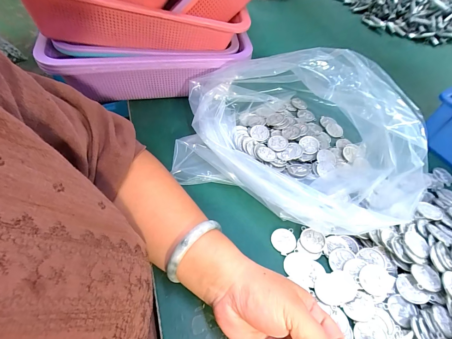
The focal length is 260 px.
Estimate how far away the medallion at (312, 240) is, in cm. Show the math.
Edges: (299, 240), (325, 240)
Actual size ≈ 3.1 cm
Size in the image = 325 - 299 = 26 px
Depth = focal length * actual size / size in the image = 260 * 3.1 / 26 = 31.0 cm
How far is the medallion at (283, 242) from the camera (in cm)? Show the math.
Edges: (283, 228), (283, 255)
Actual size ≈ 3.3 cm
Size in the image = 255 - 228 = 27 px
Depth = focal length * actual size / size in the image = 260 * 3.3 / 27 = 31.8 cm
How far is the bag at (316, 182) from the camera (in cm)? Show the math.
Edges: (174, 143), (427, 143)
Actual size ≈ 33.4 cm
Size in the image = 427 - 174 = 253 px
Depth = focal length * actual size / size in the image = 260 * 33.4 / 253 = 34.3 cm
